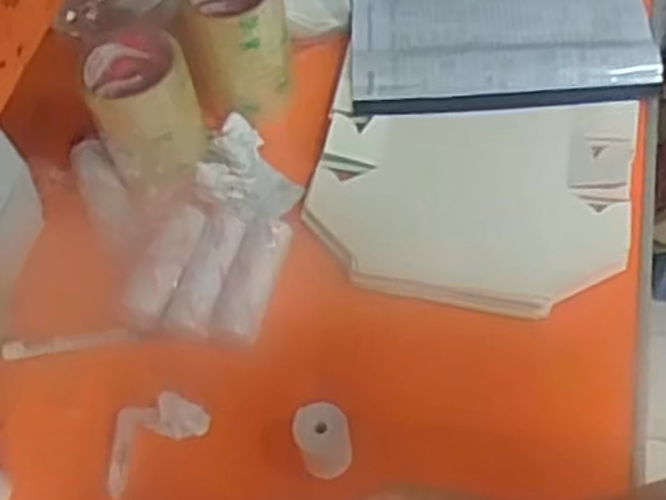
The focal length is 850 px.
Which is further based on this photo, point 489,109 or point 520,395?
point 489,109

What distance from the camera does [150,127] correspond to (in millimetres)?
721

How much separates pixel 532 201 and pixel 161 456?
1.269 ft

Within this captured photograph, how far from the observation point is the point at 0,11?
410 mm

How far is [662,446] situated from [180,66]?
1.022 meters

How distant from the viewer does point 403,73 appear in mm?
828

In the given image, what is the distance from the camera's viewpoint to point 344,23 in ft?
2.822

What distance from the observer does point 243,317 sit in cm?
69.7

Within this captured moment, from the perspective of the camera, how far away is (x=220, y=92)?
80.0 cm

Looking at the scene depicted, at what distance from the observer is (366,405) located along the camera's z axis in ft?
2.412

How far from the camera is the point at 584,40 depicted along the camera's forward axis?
2.728ft

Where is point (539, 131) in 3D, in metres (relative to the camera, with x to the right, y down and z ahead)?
(0.192, -0.110, 0.795)

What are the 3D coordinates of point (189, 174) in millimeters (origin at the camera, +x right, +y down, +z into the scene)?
(-128, -68, 756)

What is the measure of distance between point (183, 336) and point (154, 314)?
0.032 meters

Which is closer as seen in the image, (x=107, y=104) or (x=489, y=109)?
(x=107, y=104)

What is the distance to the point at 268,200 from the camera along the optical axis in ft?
2.595

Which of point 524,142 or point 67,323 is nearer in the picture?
point 67,323

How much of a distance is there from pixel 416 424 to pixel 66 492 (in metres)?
0.293

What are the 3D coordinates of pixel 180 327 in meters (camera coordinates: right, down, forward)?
(-0.124, 0.063, 0.694)

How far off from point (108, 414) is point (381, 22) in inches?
17.95

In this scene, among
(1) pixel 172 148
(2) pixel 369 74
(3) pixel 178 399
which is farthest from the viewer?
(2) pixel 369 74

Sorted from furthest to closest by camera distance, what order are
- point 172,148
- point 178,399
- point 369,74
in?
point 369,74 → point 172,148 → point 178,399

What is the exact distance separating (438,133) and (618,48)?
196mm
